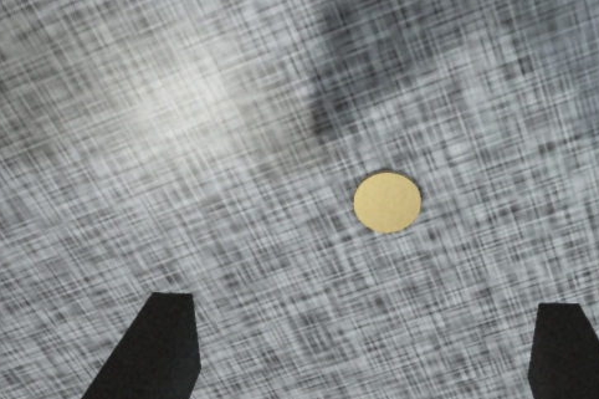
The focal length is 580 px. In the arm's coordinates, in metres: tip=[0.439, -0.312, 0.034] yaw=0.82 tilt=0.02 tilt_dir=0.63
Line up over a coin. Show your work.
Coin: pixel (387, 200)
Where the gripper would land: (366, 183)
Gap right in the picture ~ 0.008 m
Gap up in the picture ~ -0.007 m
Picture right, in the arm's axes = (cos(yaw), sin(yaw)) = (cos(0.82), sin(0.82)) = (0.682, 0.731)
Picture up, in the arm's axes = (-sin(yaw), cos(yaw)) = (-0.731, 0.682)
Move = gap right * picture right + gap up * picture up = 0.008 * (0.682, 0.731) + (-0.007) * (-0.731, 0.682) = (0.011, 0.001) m
New position = tip + move = (0.439, -0.312) + (0.011, 0.001) = (0.450, -0.311) m
Distance to move = sqrt(0.011**2 + 0.001**2) = 0.011 m
Lined up already (within 0.02 m)? 0.011 < 0.02, so yes
